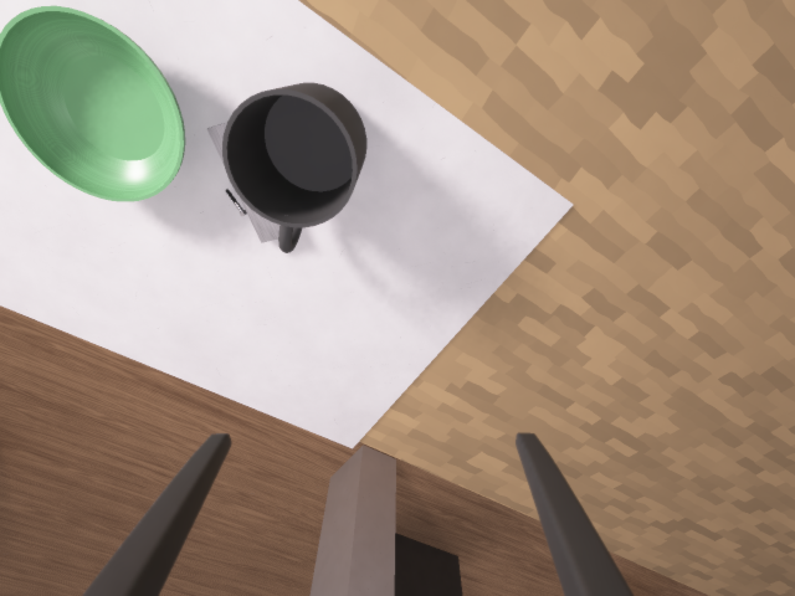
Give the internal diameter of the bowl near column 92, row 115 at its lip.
12 cm
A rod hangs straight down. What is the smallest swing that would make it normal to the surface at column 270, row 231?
0°
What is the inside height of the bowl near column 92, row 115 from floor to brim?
3 cm
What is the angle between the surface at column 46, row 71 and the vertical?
56°
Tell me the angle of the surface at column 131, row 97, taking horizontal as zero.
0°
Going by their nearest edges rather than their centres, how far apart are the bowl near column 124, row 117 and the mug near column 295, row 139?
5 cm
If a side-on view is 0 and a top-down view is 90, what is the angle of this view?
58°
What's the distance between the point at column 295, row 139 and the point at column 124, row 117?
13 cm
